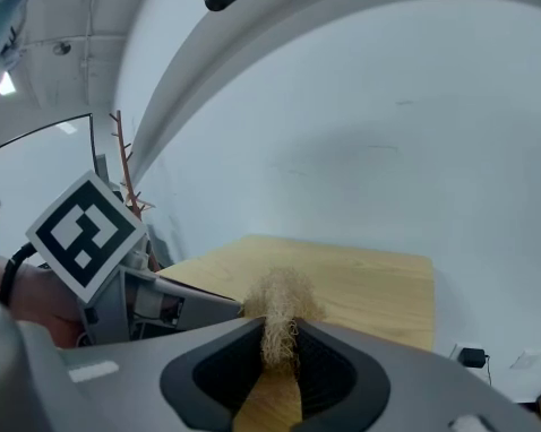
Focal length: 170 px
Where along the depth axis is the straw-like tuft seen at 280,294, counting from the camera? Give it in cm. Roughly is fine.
Approximately 11cm.
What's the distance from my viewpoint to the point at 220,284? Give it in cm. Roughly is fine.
34cm.
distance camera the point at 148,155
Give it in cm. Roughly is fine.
123cm or so.
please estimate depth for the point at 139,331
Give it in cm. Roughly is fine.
It's 10cm away.
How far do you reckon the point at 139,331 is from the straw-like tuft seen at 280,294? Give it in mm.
Around 115mm.
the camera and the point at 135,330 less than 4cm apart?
no
